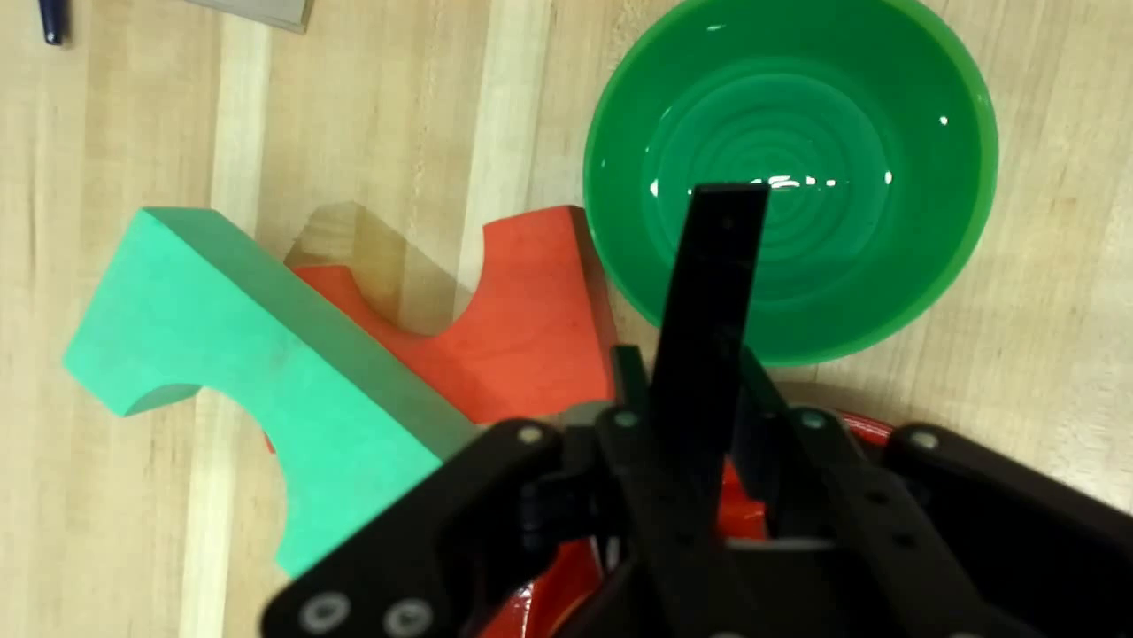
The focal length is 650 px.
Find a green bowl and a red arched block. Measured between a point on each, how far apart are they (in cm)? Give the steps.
Green bowl: at (789, 266), depth ≈ 24.2 cm
Red arched block: at (522, 328), depth ≈ 24.2 cm
Gap in the image plane ≈ 10.2 cm
Depth gap = 24.2 - 24.2 = 0.0 cm
Total distance = √(gap in the image plane² + depth gap²) = √(10.2² + 0.0²) = 10.2 cm
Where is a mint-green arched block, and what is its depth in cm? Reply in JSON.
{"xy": [257, 346], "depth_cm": 22.7}
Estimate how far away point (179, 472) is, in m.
0.340
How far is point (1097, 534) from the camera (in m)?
0.095
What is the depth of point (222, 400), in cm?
32.8
